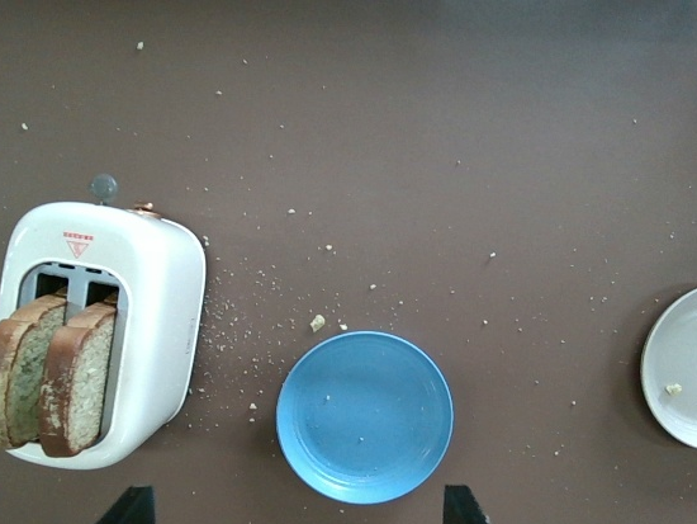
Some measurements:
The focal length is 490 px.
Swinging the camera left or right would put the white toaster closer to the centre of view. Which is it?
Left
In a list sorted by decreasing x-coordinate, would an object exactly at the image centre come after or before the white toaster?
Before
